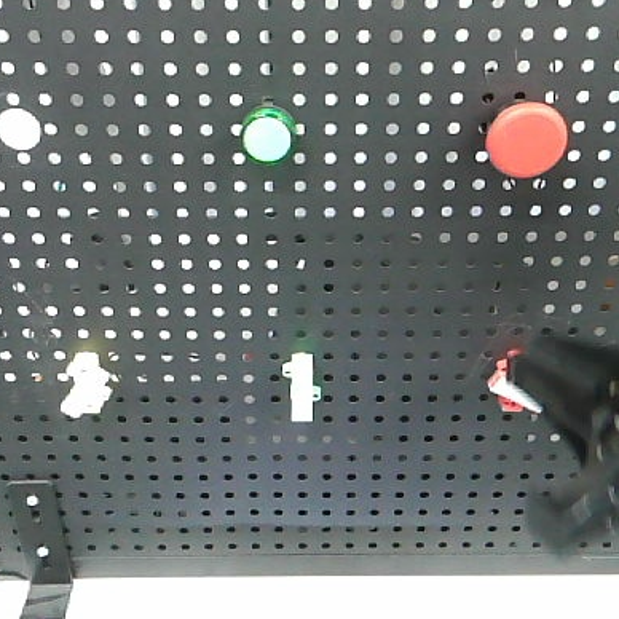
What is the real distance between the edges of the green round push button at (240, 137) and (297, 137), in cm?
3.0
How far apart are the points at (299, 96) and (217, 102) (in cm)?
4.1
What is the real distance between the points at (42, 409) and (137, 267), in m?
0.124
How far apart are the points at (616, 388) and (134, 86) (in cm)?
28.2
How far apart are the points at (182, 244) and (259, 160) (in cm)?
7.1
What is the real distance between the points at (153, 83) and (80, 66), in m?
0.037
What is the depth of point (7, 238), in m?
0.430
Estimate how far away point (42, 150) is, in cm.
40.5
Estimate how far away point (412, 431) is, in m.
0.489
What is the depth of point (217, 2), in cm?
37.1
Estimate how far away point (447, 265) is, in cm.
43.4
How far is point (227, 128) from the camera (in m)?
0.399
